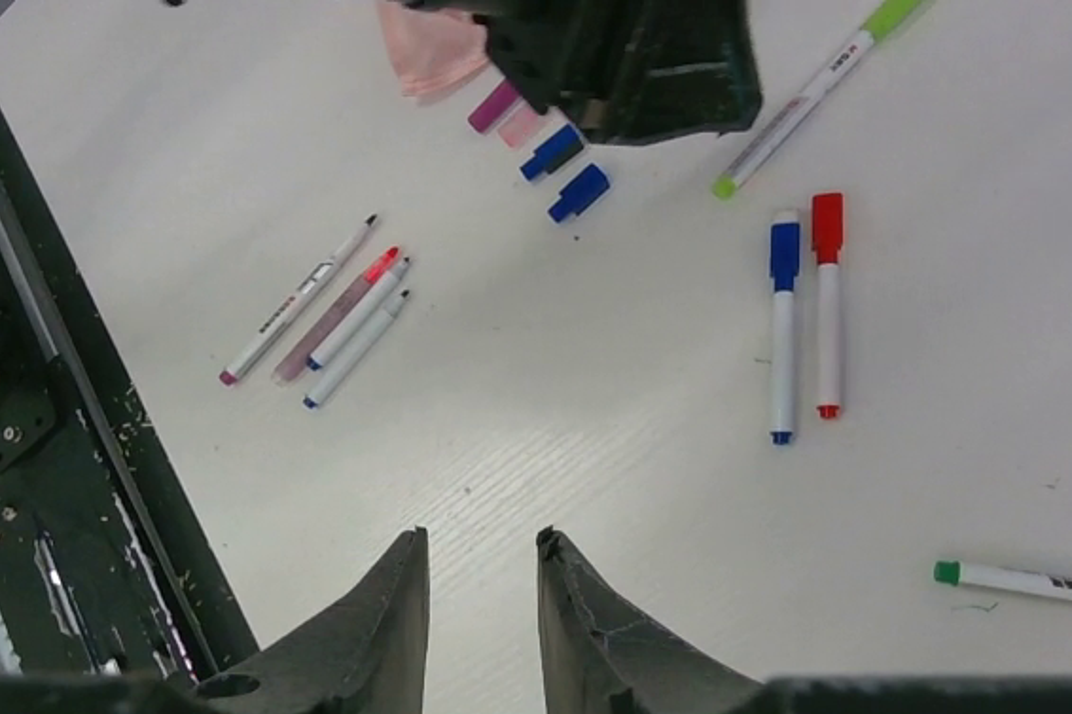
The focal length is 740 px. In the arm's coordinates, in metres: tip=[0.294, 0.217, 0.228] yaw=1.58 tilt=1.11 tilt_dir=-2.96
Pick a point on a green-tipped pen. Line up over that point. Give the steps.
Green-tipped pen: at (1021, 578)
Going straight down, the gripper lands at: (634, 575)
Error right in the picture ≈ 0.155 m
Error up in the picture ≈ -0.003 m
Picture right, in the arm's axes = (cos(yaw), sin(yaw)) = (cos(1.58), sin(1.58)) = (-0.009, 1.000)
Picture up, in the arm's axes = (-sin(yaw), cos(yaw)) = (-1.000, -0.009)
Move = error right × picture right + error up × picture up = 0.155 × (-0.009, 1.000) + (-0.003) × (-1.000, -0.009) = (0.002, 0.155) m
New position = tip + move = (0.294, 0.217) + (0.002, 0.155) = (0.296, 0.372) m
Length of the move = √(0.002² + 0.155²) = 0.155 m
Lined up before moving (within 0.02 m)? 0.155 ≥ 0.02, so no
